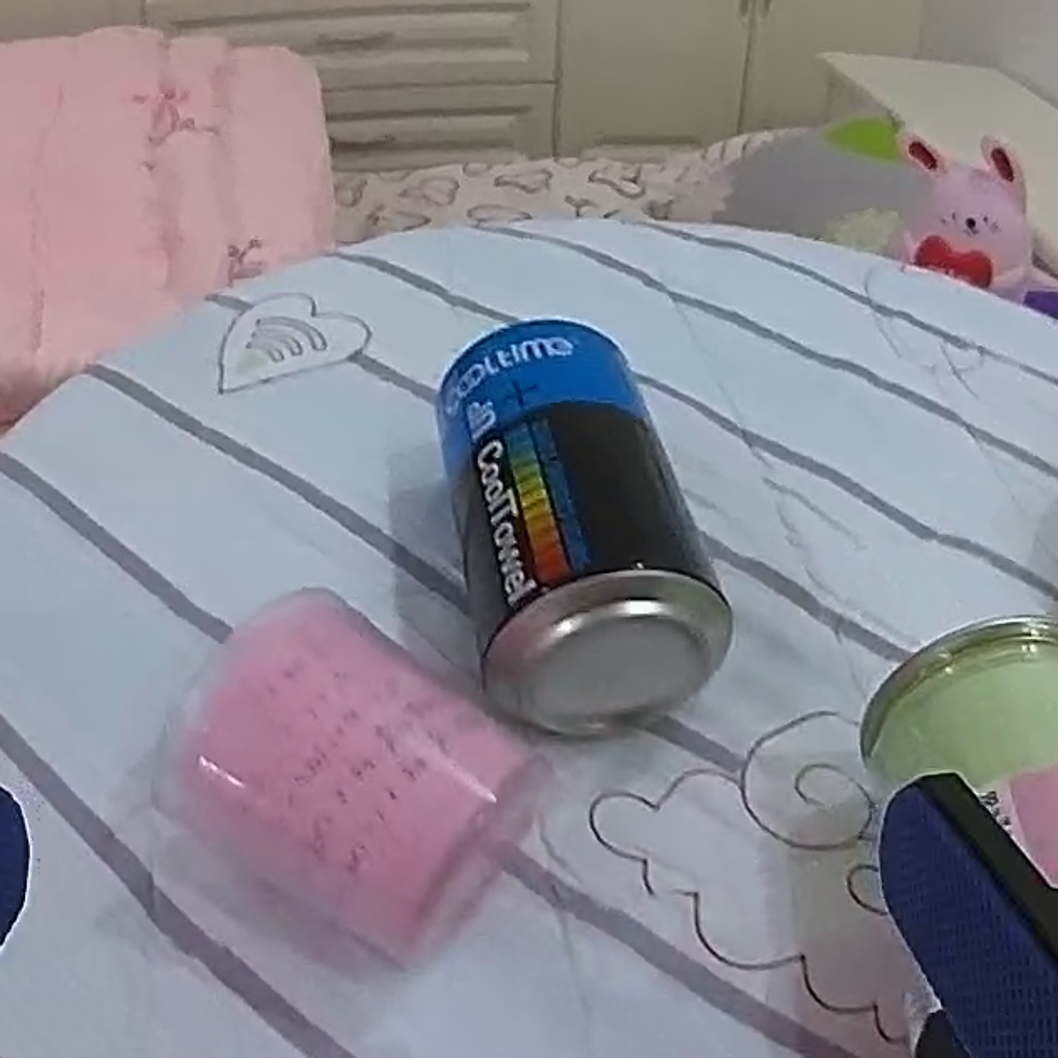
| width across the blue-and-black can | 6 centimeters |
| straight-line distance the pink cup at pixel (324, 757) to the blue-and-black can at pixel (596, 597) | 7 centimeters |
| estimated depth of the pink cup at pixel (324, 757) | 20 centimeters |
